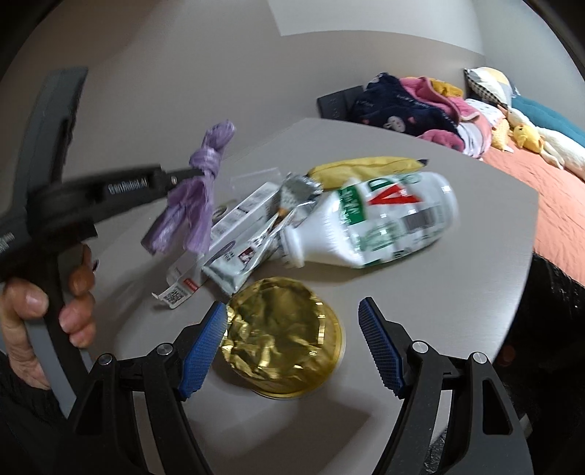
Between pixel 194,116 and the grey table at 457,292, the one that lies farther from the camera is pixel 194,116.
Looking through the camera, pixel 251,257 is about 18.7 centimeters away.
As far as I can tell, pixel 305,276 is 18.1 centimeters from the camera.
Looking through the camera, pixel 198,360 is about 7.4 centimeters away.
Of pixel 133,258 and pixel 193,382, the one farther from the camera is pixel 133,258.
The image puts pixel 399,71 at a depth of 54.6 centimeters.
